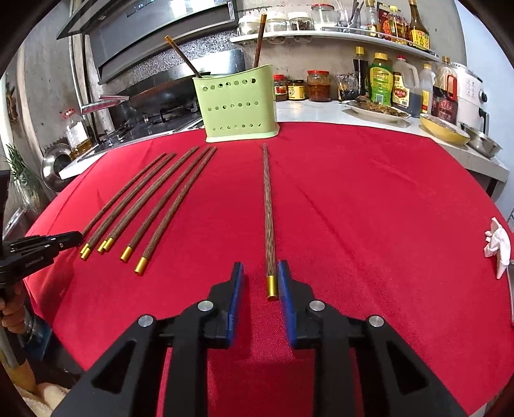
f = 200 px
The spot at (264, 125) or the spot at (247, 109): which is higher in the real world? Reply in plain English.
The spot at (247, 109) is higher.
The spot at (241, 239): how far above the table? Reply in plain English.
It's 0.0 centimetres up.
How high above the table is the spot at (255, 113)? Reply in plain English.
Its height is 4.6 centimetres.
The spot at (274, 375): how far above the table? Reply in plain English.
Its height is 0.0 centimetres.
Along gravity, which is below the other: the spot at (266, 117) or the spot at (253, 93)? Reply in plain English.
The spot at (266, 117) is lower.
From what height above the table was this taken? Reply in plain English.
The camera is at 11.9 centimetres.
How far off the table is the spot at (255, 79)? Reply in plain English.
It's 10.8 centimetres up.
